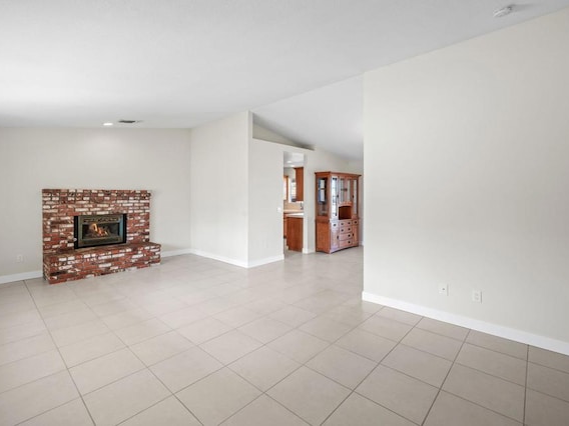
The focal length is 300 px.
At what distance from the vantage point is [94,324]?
305 cm

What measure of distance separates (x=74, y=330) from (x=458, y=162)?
4192 millimetres

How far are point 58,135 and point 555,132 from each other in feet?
21.6

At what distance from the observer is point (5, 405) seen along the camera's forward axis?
185 centimetres

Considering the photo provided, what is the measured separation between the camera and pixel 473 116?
9.63ft

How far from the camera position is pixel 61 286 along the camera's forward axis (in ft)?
14.1

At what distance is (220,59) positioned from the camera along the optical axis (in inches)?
116

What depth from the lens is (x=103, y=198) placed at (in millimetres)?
5432

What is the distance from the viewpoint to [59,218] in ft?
16.2

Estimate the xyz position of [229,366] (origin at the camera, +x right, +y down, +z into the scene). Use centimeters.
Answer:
(-43, 120, 231)

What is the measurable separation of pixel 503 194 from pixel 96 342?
13.1 feet

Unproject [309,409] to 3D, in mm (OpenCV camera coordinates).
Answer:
(151, 1222, 1855)

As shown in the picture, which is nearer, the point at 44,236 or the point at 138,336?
the point at 138,336

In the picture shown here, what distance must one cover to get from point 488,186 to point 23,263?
642 centimetres

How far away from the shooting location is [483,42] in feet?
9.39

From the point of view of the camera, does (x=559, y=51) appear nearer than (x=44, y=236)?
Yes

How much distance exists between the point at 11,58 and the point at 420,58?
3.79 meters

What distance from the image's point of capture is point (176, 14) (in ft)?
6.90

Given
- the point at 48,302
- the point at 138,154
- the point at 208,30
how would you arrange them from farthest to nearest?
1. the point at 138,154
2. the point at 48,302
3. the point at 208,30

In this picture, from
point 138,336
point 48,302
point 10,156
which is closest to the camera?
point 138,336

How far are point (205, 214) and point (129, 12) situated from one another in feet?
15.1

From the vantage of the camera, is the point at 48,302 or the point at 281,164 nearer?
the point at 48,302

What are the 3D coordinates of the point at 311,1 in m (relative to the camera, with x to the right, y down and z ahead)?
(0.19, -1.51, 2.12)
